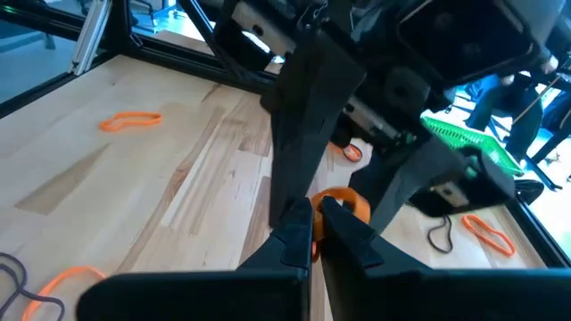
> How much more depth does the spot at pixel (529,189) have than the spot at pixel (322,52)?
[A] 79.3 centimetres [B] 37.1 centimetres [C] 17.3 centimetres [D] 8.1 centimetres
[B]
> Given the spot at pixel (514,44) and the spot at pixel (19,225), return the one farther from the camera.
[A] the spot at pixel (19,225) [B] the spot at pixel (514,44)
[A]
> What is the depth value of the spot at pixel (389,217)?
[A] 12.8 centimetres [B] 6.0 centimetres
[A]
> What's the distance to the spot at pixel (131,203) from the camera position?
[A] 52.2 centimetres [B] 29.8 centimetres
[B]
